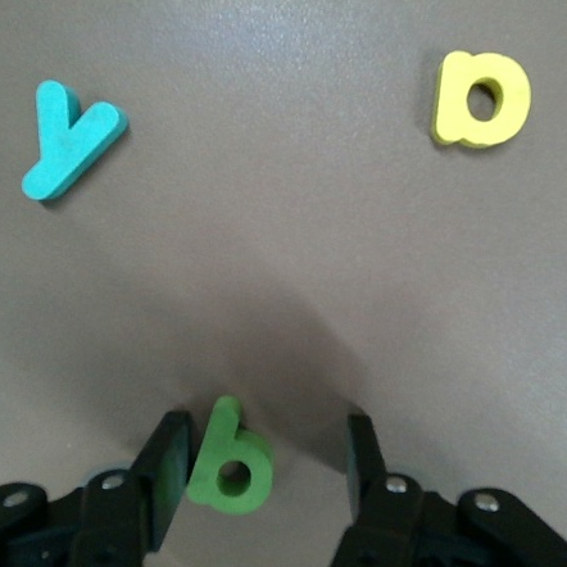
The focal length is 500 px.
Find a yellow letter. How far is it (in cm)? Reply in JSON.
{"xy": [463, 72], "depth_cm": 13.6}
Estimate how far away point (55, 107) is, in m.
0.14
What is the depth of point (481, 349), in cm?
15.2
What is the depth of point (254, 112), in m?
0.14
